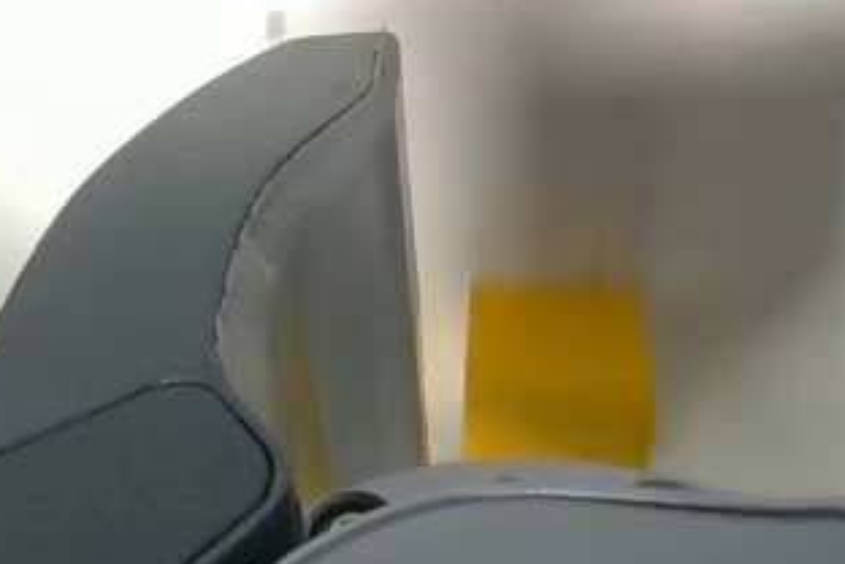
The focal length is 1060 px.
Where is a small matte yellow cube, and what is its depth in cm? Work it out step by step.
Position in the image: (561, 372)
Edges: (465, 366), (652, 376)
Apparent size = √((652 − 465)² + (376 − 366)²) = 187 px
Actual size ≈ 4.1 cm
Distance = focal length × actual size / apparent size = 1060 × 4.1 / 187 = 23.2 cm
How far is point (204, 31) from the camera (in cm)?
22.7
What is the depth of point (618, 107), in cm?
22.8
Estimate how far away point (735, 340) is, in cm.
25.6
